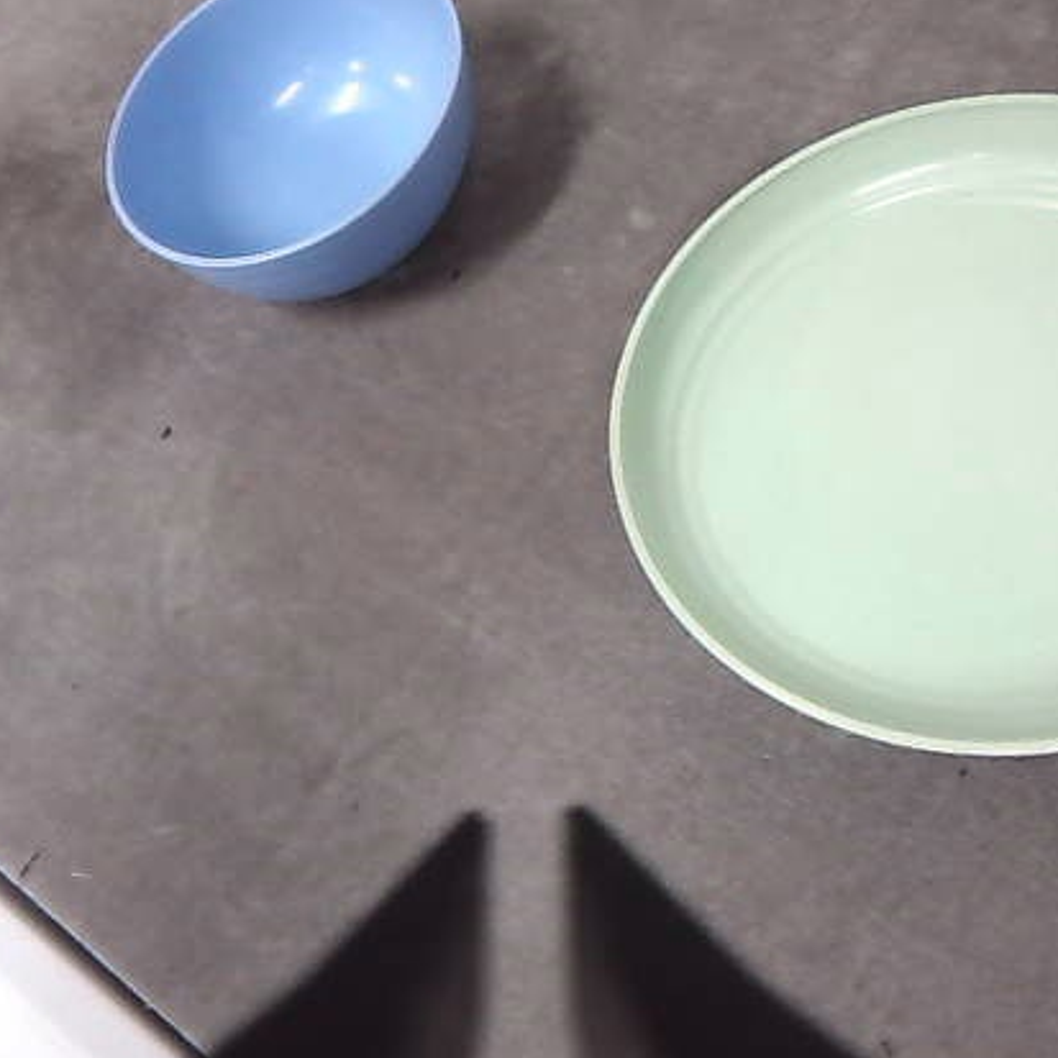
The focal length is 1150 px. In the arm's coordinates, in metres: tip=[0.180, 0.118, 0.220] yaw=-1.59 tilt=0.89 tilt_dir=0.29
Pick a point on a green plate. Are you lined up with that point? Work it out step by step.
Green plate: pixel (967, 413)
Going straight down, the gripper lands at: (790, 1028)
Error right in the picture ≈ 0.066 m
Error up in the picture ≈ 0.162 m
Picture right, in the arm's axes = (cos(yaw), sin(yaw)) = (cos(-1.59), sin(-1.59)) = (-0.019, -1.000)
Picture up, in the arm's axes = (-sin(yaw), cos(yaw)) = (1.000, -0.019)
Move = error right × picture right + error up × picture up = 0.066 × (-0.019, -1.000) + 0.162 × (1.000, -0.019) = (0.161, -0.069) m
Goal = tip + move = (0.180, 0.118) + (0.161, -0.069) = (0.341, 0.049) m
Distance to move = √(0.161² + (-0.069)²) = 0.175 m
Lined up (within 0.02 m)? 0.175 ≥ 0.02, so no
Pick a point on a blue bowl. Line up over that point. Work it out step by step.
Blue bowl: pixel (293, 126)
Going straight down, the gripper lands at: (790, 1028)
Error right in the picture ≈ -0.157 m
Error up in the picture ≈ 0.328 m
Picture right, in the arm's axes = (cos(yaw), sin(yaw)) = (cos(-1.59), sin(-1.59)) = (-0.019, -1.000)
Picture up, in the arm's axes = (-sin(yaw), cos(yaw)) = (1.000, -0.019)
Move = error right × picture right + error up × picture up = -0.157 × (-0.019, -1.000) + 0.328 × (1.000, -0.019) = (0.331, 0.151) m
Goal = tip + move = (0.180, 0.118) + (0.331, 0.151) = (0.511, 0.269) m
Distance to move = √(0.331² + 0.151²) = 0.364 m
Already lined up (within 0.02 m)? 0.364 ≥ 0.02, so no
